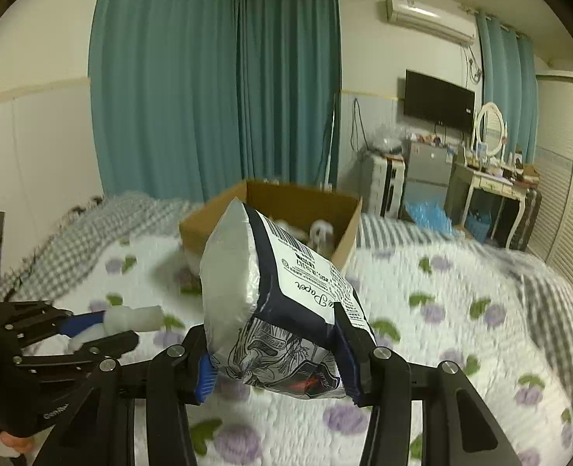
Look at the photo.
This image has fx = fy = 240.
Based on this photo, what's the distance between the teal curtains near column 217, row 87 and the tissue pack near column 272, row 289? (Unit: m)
1.903 m.
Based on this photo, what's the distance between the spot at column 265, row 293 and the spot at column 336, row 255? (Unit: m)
0.186 m.
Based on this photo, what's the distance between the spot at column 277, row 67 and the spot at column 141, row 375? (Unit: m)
2.308 m.
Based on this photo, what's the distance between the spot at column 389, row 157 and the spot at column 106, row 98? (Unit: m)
1.754 m.
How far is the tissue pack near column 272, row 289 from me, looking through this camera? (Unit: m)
0.080 m.
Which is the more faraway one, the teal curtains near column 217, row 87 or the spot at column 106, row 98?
The teal curtains near column 217, row 87.
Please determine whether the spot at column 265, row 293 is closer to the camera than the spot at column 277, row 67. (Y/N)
Y.
